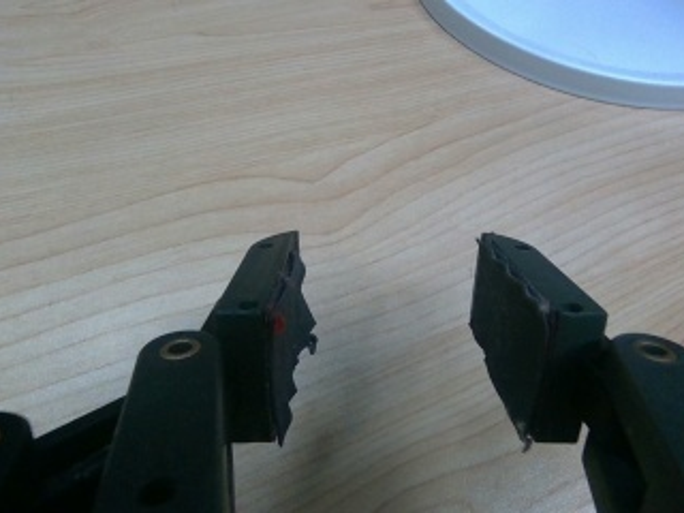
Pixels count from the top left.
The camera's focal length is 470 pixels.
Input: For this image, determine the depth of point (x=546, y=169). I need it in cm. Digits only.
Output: 18.7
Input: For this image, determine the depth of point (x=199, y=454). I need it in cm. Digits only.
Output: 5.3
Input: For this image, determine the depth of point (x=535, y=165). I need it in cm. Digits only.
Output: 18.8
